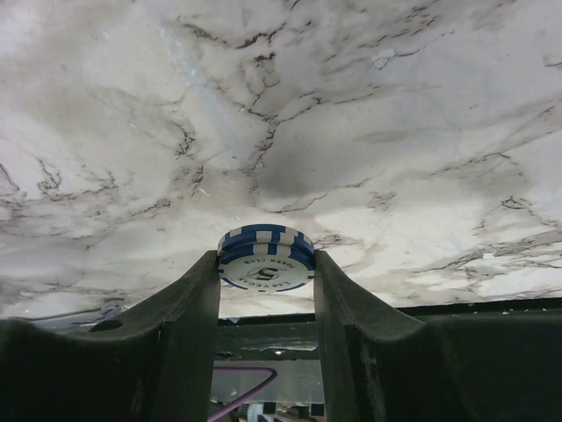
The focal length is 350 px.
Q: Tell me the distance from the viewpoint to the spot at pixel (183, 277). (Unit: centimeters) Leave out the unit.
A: 11.0
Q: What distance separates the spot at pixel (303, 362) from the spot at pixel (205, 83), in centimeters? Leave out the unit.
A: 40.6
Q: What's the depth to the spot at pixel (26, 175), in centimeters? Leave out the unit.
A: 17.2
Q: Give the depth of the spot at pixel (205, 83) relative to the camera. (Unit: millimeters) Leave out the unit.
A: 121
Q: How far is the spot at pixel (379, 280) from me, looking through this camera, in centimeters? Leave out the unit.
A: 23.9
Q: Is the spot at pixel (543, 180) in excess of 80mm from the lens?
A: Yes
